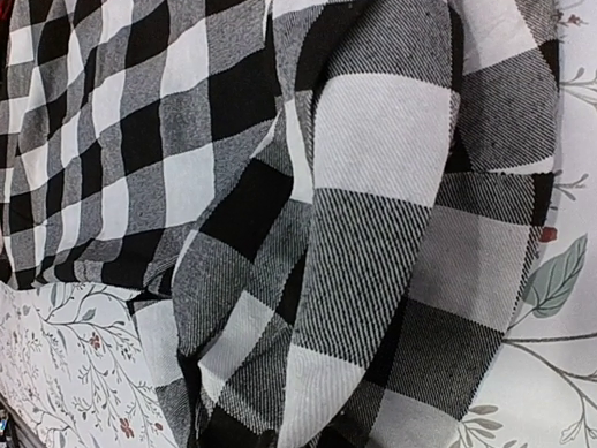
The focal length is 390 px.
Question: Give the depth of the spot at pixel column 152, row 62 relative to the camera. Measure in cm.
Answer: roughly 22.9 cm

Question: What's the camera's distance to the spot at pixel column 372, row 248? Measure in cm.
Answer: roughly 9.9 cm

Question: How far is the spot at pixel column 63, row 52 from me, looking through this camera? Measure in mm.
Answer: roughly 312 mm

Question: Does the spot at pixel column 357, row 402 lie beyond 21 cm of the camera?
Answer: no

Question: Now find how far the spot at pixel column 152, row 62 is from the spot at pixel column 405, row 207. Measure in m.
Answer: roughly 0.205 m

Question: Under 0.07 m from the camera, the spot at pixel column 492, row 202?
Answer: no

